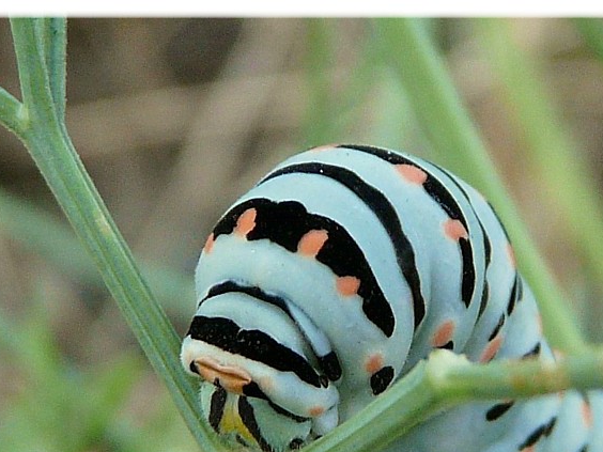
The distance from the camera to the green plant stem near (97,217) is 7.4 centimeters.
